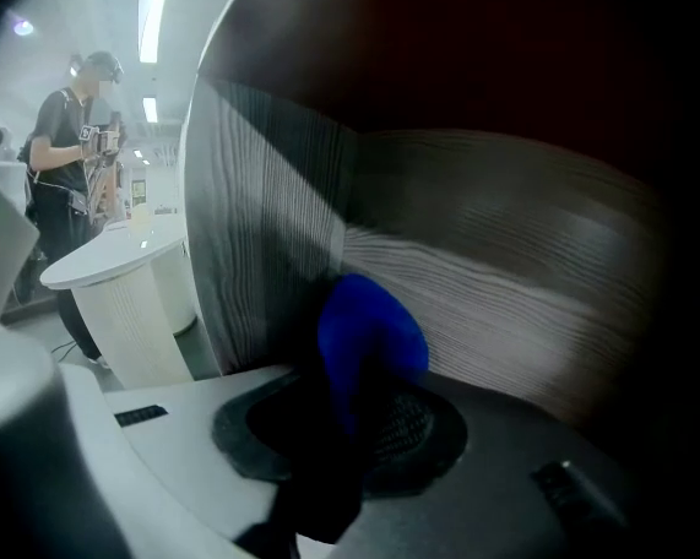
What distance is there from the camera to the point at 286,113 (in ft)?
0.302

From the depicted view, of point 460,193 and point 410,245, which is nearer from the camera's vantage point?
point 460,193

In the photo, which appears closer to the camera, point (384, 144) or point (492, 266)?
point (492, 266)

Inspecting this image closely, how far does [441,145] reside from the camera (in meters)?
0.108

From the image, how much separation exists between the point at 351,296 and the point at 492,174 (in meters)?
0.125

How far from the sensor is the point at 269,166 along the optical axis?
0.102 m

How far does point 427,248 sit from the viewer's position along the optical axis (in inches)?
5.40

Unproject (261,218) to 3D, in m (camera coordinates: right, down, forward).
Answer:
(-0.060, -0.041, 0.114)

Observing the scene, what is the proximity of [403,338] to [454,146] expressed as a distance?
13.8 centimetres

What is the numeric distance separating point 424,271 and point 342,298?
0.072 meters

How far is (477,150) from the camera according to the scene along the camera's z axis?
9.4cm

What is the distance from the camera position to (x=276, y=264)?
13.8 centimetres

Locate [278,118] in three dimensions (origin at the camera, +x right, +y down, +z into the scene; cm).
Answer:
(-4.6, -10.3, 9.0)

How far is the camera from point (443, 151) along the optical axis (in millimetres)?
109

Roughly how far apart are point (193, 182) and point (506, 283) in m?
0.202

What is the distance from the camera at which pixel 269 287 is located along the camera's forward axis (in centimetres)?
14.1

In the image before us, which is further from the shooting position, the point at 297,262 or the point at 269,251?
the point at 297,262

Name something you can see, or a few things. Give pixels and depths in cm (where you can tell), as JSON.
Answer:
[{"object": "blue cloth", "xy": [373, 331], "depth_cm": 10.6}, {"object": "upright side panel", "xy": [264, 209], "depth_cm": 11.3}, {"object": "grained board", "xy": [521, 307]}]
